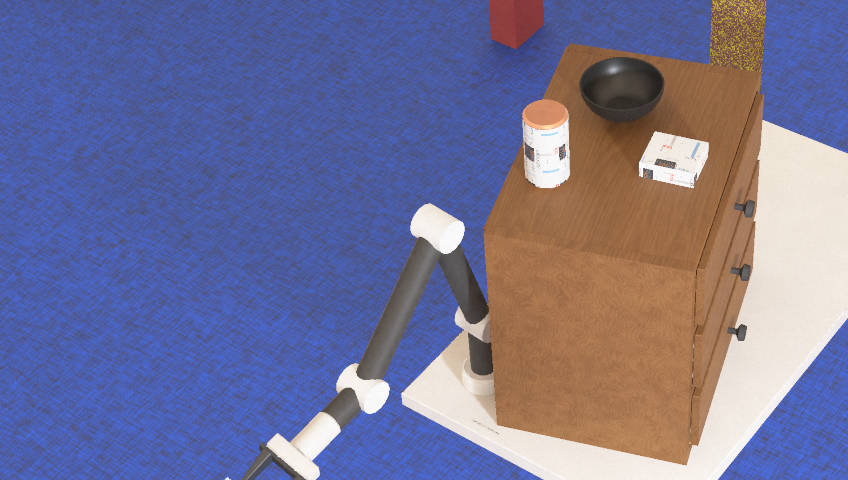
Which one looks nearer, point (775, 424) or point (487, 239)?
point (487, 239)

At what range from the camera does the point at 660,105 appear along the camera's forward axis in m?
2.93

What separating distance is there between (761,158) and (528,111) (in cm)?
83.9

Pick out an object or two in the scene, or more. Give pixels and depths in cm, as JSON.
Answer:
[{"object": "can", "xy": [546, 143], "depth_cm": 274.7}, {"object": "box", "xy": [673, 159], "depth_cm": 279.8}]

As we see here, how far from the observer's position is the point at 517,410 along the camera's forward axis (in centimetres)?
300.4

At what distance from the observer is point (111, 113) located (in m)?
4.82

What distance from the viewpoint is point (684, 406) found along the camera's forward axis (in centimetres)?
286.7

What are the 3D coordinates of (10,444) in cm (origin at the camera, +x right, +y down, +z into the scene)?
(-87.4, 43.2, 405.0)

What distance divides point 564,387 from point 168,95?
2.20m

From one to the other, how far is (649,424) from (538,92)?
1.95m

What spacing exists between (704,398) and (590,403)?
0.572ft

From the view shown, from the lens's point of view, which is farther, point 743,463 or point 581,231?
point 743,463

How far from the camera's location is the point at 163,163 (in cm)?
467.1

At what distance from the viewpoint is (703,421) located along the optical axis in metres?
2.97

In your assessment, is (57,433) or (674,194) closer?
(674,194)

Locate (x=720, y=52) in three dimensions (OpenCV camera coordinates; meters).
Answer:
(0.674, -0.426, 4.359)

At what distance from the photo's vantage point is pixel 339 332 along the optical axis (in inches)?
166.01

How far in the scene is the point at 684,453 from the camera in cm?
294.1
